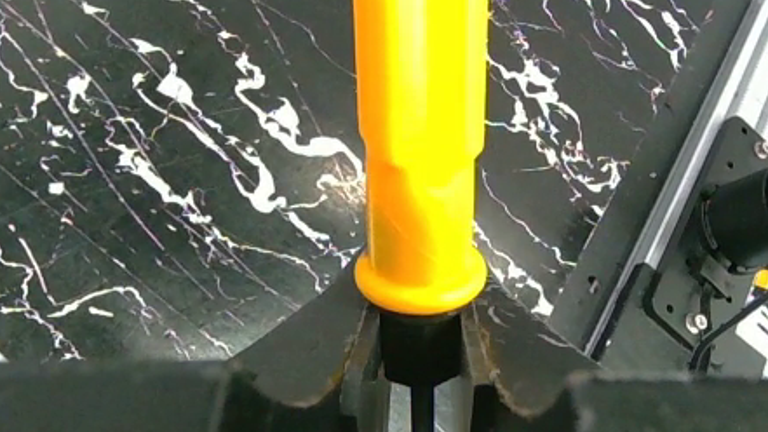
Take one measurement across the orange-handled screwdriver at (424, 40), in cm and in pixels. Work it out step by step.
Real span ≈ 1.6 cm
Edge pixels: (356, 40), (486, 40)
Span in the image = 486 - 356 = 130 px
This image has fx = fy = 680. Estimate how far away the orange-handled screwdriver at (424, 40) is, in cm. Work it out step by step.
Depth = focal length * real span / span in the image = 680 * 1.6 / 130 = 8.4 cm
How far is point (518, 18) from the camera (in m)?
0.50
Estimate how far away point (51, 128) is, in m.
0.34
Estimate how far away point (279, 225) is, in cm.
37.0
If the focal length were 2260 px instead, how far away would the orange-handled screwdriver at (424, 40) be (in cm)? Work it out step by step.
Depth = focal length * real span / span in the image = 2260 * 1.6 / 130 = 27.8 cm
